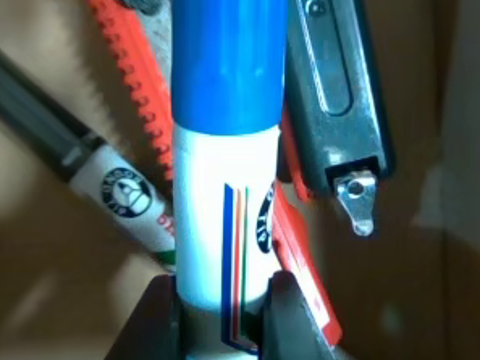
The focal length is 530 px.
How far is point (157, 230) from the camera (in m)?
0.135
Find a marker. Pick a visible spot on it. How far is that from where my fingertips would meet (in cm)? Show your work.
Where the fingertips would meet: pixel (205, 304), depth ~ 9.5 cm
Marker: pixel (83, 159), depth ~ 13.4 cm
Ahead = object depth - fingertip depth = 13.4 - 9.5 = 3.9 cm
Right of the fingertips ~ -3.2 cm
Down from the fingertips ~ -2.3 cm
Total distance = sqrt(ahead**2 + right**2 + down**2) = sqrt(3.9**2 + (-3.2)**2 + (-2.3)**2) = 5.5 cm
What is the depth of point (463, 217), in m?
0.133
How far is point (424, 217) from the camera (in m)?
0.145
